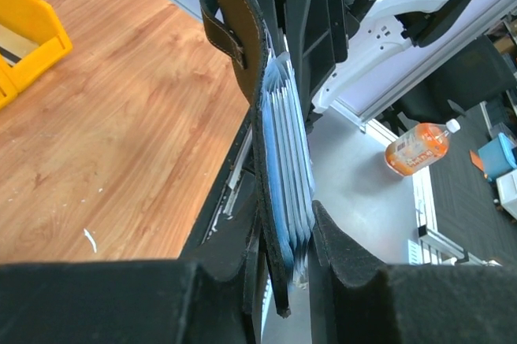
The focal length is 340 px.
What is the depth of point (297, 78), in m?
0.17
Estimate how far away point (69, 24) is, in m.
0.57
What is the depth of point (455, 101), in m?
2.41
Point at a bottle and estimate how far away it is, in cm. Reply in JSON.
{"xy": [419, 147], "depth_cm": 87.5}
